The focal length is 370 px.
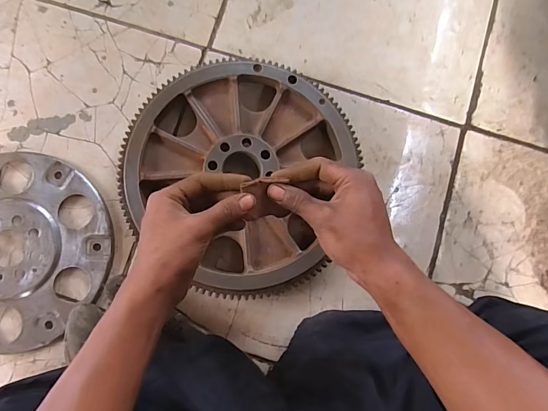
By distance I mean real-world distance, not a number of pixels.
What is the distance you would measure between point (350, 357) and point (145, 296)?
0.770 feet

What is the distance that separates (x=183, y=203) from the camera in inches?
13.42

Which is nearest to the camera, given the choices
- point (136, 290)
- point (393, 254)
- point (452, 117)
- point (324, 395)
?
point (136, 290)

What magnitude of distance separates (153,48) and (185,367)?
44.3 cm

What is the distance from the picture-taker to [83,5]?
1.741 ft

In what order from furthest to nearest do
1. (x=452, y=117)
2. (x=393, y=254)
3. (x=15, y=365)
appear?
(x=452, y=117) → (x=15, y=365) → (x=393, y=254)

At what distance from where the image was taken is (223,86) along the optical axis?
19.65 inches

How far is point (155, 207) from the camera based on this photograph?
0.323 metres

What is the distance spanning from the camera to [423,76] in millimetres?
572

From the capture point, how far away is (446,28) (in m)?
0.584

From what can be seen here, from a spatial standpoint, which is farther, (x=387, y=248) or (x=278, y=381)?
(x=278, y=381)

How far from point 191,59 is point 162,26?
0.224 feet

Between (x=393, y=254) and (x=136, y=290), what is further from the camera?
(x=393, y=254)

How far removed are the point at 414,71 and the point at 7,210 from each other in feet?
2.039

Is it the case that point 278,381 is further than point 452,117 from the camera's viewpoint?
No

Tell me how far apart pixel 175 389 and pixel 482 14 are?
679 mm

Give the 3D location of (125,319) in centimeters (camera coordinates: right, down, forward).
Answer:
(-11.9, 9.1, 28.3)

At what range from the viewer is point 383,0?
57.5 cm

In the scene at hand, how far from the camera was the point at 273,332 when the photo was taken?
50.0 centimetres

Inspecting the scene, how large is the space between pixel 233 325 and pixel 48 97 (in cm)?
42.4

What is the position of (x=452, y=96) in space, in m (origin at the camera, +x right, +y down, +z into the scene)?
(0.264, -0.164, 0.572)

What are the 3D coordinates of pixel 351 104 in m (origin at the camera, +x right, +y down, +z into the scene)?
(0.113, -0.151, 0.555)

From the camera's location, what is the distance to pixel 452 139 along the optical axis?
1.856 feet
